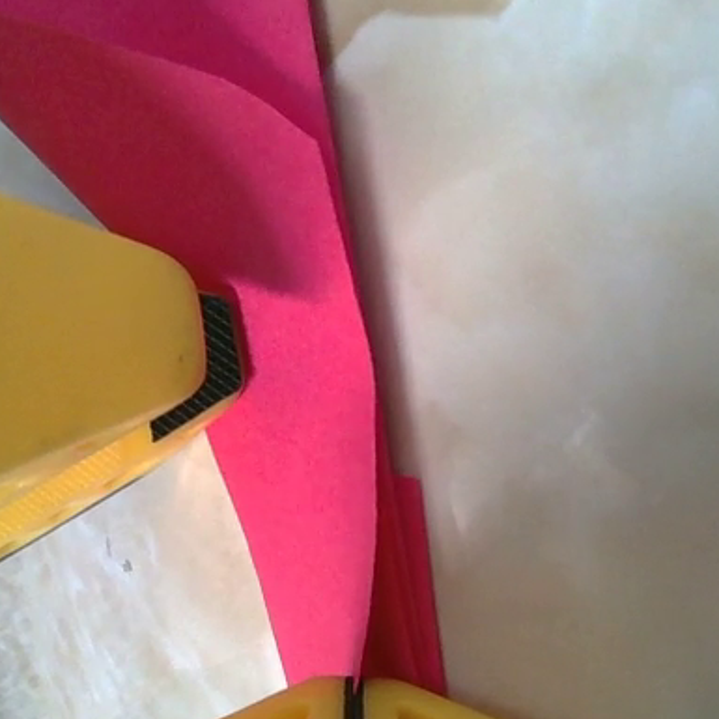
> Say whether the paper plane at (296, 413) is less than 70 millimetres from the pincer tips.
yes
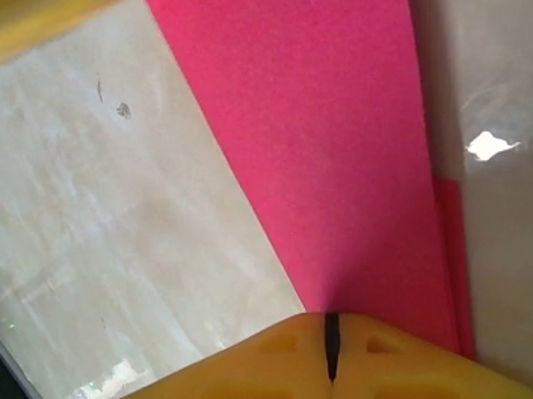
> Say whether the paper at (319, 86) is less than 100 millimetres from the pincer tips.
yes
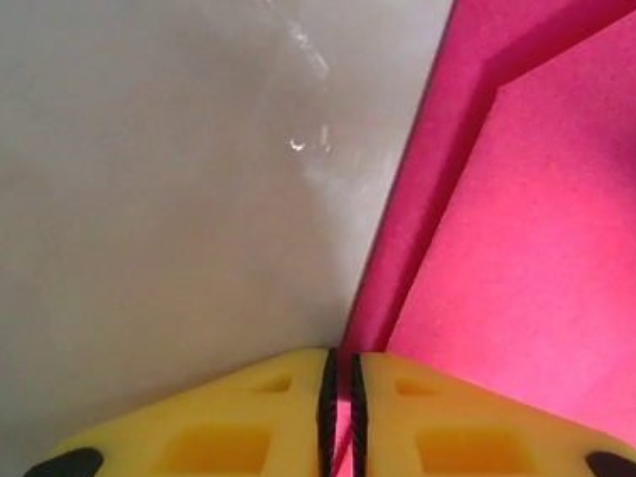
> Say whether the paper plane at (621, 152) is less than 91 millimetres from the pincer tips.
yes
